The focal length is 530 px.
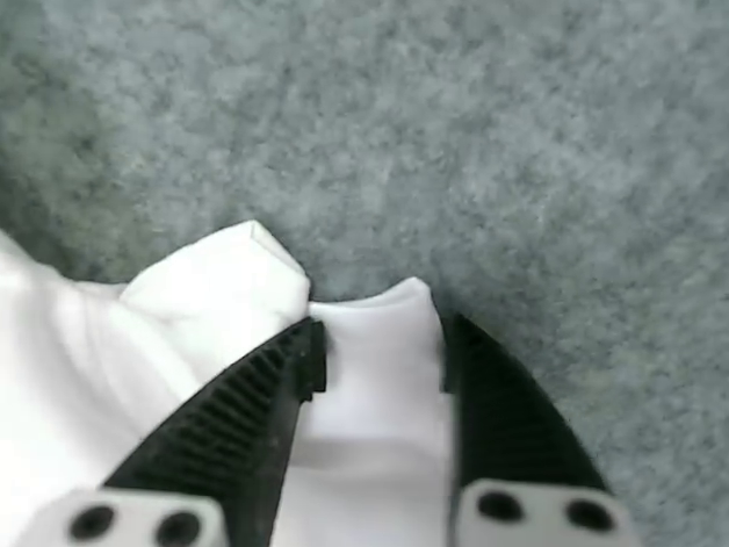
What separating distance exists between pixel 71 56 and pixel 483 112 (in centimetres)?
7.8

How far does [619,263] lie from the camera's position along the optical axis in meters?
0.12

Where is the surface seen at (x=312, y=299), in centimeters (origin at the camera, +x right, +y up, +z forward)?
(-1.2, -0.6, 11.8)

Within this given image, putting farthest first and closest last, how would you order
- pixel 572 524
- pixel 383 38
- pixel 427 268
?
pixel 427 268
pixel 383 38
pixel 572 524

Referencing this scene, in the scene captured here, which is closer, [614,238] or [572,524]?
[572,524]

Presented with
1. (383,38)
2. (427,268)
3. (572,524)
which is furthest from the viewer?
(427,268)

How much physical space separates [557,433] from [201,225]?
0.263 feet

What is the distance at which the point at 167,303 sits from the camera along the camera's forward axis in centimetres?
11.9

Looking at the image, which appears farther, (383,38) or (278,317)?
(278,317)

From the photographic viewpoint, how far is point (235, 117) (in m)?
0.10

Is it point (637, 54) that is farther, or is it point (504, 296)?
point (504, 296)

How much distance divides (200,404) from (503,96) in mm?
81

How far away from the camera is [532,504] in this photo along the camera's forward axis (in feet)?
0.25

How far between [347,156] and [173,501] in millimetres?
68

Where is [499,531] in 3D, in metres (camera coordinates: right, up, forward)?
(0.018, -0.034, 0.071)

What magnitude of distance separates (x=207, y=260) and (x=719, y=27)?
108 millimetres

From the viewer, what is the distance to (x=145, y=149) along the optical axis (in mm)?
105

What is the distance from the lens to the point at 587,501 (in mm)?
76

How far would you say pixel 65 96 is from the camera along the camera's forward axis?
10.0 centimetres

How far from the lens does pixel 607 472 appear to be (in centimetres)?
14.2

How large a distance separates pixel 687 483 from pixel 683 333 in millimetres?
50

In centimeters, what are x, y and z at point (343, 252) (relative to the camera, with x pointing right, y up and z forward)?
(-0.5, 0.5, 11.4)

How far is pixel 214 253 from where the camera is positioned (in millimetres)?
113
